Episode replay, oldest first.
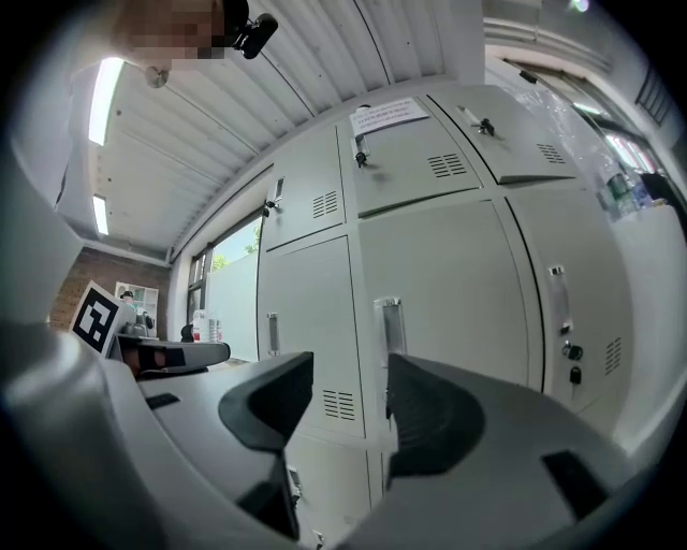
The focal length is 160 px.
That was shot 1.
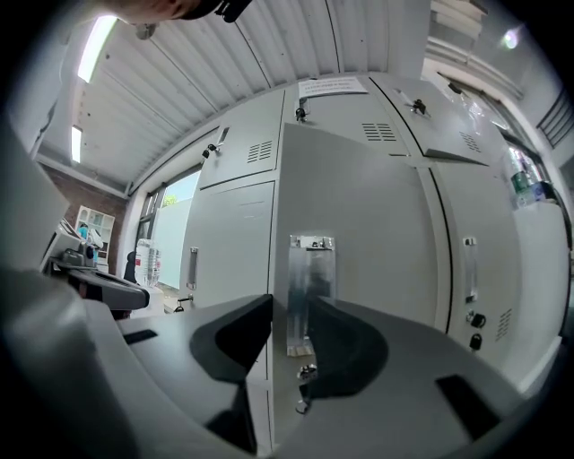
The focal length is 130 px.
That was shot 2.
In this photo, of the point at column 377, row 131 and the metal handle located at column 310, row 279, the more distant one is the point at column 377, row 131.
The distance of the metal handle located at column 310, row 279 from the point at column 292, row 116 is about 16.5 inches.
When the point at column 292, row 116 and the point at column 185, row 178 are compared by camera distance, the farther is the point at column 185, row 178.
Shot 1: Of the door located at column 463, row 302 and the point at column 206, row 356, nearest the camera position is the point at column 206, row 356.
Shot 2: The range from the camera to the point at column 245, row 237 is 10.5 inches.
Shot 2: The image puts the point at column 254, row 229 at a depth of 10.4 inches.
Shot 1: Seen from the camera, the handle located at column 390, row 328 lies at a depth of 10.0 inches.
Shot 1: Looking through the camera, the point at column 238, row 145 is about 48.7 inches away.
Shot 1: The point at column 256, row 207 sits 72.1 inches from the camera.
